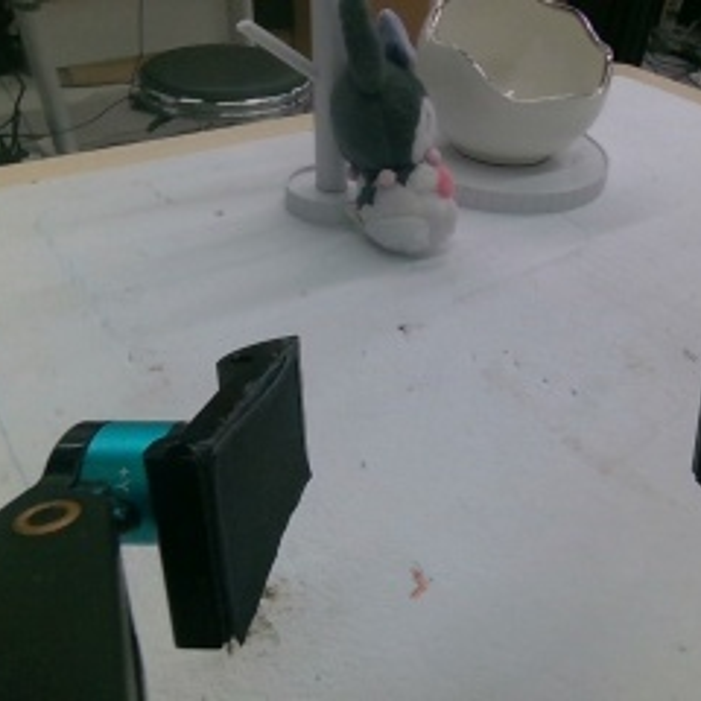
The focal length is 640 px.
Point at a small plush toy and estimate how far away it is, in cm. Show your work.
Pixel: (404, 208)
Opposite edges: (336, 139), (432, 116)
Span in pixels = √((432 - 336)² + (139 - 116)²) = 99 px
Actual span ≈ 5.2 cm
Depth = focal length · actual span / span in pixels = 640 · 5.2 / 99 = 33.6 cm
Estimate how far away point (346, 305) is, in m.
0.33
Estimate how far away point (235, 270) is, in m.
0.34
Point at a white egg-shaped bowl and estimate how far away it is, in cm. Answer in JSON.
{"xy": [515, 59], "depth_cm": 48.0}
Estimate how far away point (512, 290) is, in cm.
35.0
